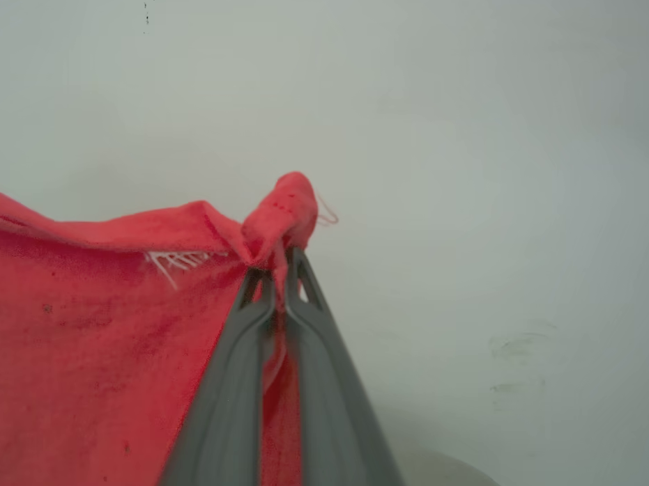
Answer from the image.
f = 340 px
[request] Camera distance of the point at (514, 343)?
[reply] 598 millimetres
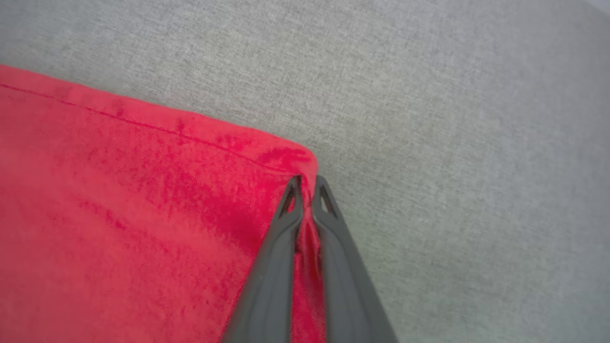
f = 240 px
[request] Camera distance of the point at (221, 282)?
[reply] 113 millimetres
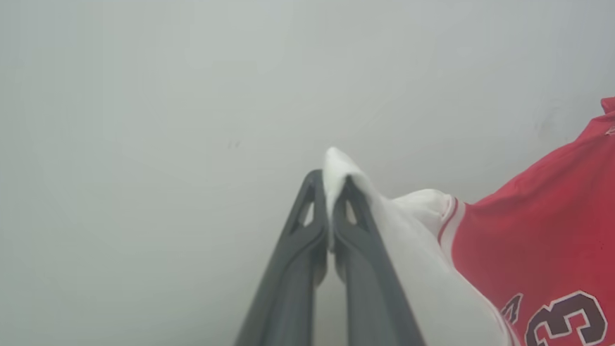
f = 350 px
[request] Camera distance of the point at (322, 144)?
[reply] 643 millimetres
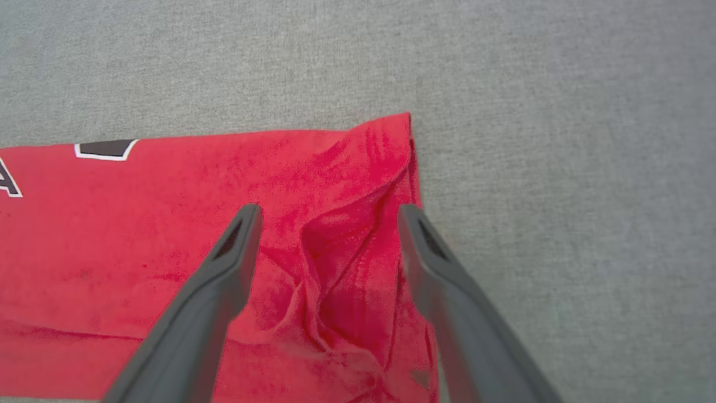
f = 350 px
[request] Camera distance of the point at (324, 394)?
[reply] 151 millimetres
